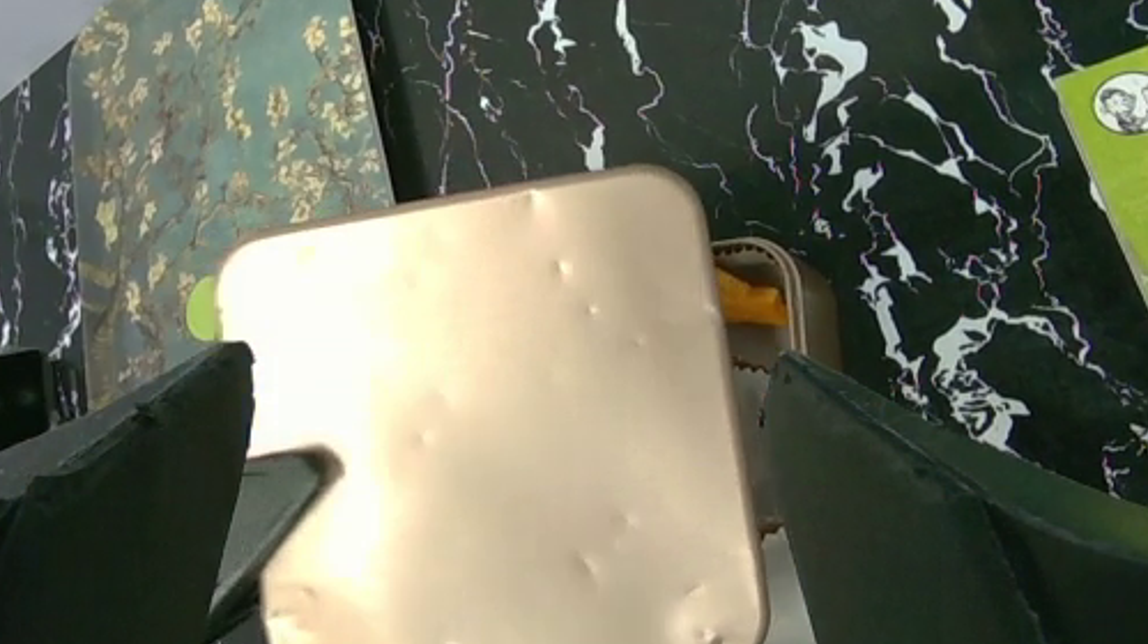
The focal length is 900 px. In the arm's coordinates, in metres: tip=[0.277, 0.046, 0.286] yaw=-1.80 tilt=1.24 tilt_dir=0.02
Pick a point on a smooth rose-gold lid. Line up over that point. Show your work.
Smooth rose-gold lid: pixel (507, 362)
Going straight down, the gripper lands at: (893, 457)
Error right in the picture ≈ -0.092 m
Error up in the picture ≈ 0.030 m
Picture right, in the arm's axes = (cos(yaw), sin(yaw)) = (cos(-1.80), sin(-1.80)) = (-0.227, -0.974)
Picture up, in the arm's axes = (-sin(yaw), cos(yaw)) = (0.974, -0.227)
Move = error right * picture right + error up * picture up = -0.092 * (-0.227, -0.974) + 0.030 * (0.974, -0.227) = (0.050, 0.083) m
Goal = tip + move = (0.277, 0.046) + (0.050, 0.083) = (0.327, 0.129) m
Length of the move = sqrt(0.050^2 + 0.083^2) = 0.097 m
Lined up before the move (within 0.02 m)? 0.097 >= 0.02, so no
